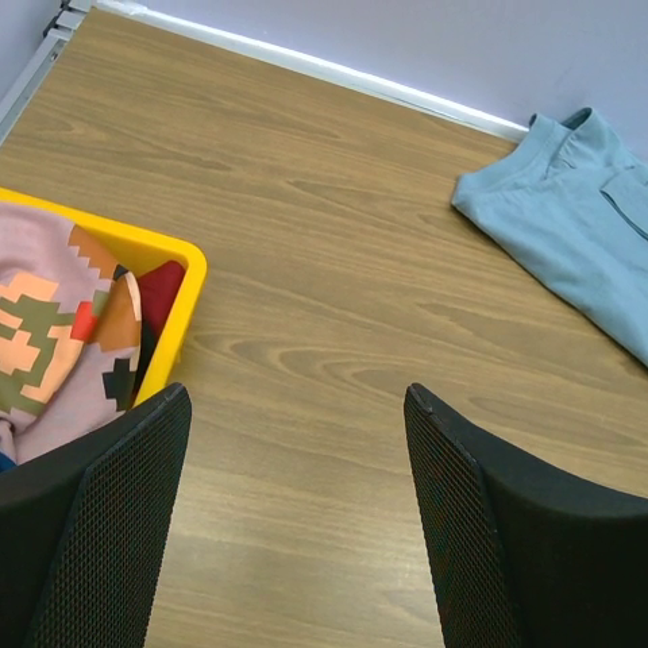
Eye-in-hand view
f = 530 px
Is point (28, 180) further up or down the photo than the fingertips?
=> up
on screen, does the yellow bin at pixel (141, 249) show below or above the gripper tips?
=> above
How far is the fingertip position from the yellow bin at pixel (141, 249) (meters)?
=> 0.232
